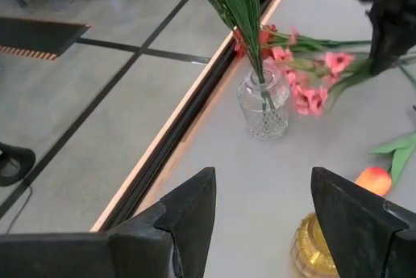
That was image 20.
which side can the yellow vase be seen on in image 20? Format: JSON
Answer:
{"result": "right"}
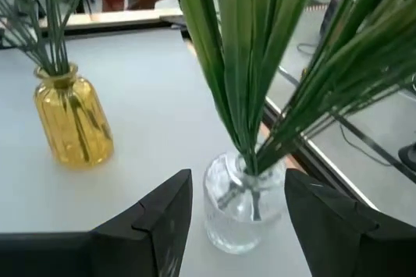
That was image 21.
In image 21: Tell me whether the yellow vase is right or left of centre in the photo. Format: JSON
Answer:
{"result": "left"}
